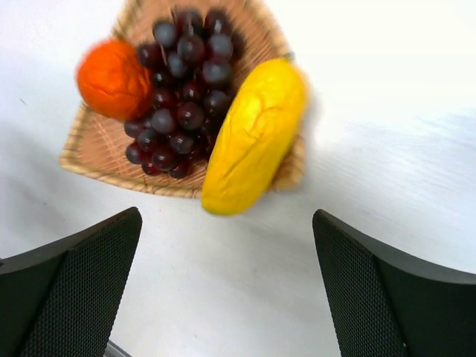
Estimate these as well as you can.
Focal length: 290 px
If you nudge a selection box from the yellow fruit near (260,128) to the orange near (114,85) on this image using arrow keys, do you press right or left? left
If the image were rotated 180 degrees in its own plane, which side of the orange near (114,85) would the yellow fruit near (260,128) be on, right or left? left
